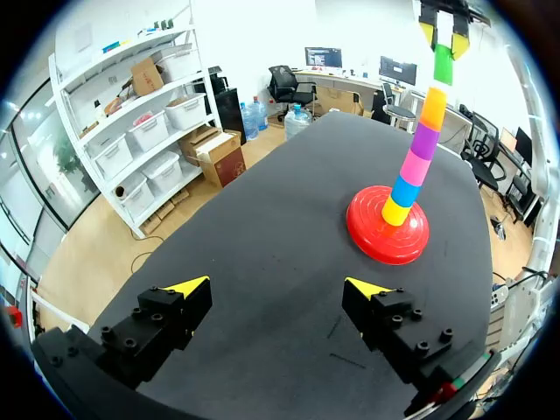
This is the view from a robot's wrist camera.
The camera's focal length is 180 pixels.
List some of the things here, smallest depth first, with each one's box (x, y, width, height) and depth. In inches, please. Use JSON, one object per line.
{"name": "red round base", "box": [346, 186, 83, 79], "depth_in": 10.5}
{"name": "white plastic bin", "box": [129, 111, 40, 40], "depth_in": 39.9}
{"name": "white plastic bin", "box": [120, 172, 34, 47], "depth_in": 44.9}
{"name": "white plastic bin", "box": [165, 93, 41, 37], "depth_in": 45.6}
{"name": "black office chair", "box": [382, 82, 34, 46], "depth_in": 48.3}
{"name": "white plastic bin", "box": [142, 150, 41, 42], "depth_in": 49.9}
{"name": "cardboard box", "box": [178, 125, 42, 41], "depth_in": 54.5}
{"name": "cardboard box", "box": [196, 130, 50, 57], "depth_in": 55.0}
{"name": "cardboard box", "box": [156, 200, 19, 20], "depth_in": 55.1}
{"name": "cardboard box", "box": [171, 187, 19, 19], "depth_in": 59.0}
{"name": "large water bottle", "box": [284, 104, 28, 37], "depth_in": 70.3}
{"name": "large water bottle", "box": [248, 95, 20, 35], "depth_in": 81.4}
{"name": "black office chair", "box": [268, 66, 48, 56], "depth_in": 81.7}
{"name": "large water bottle", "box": [241, 102, 17, 39], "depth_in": 83.1}

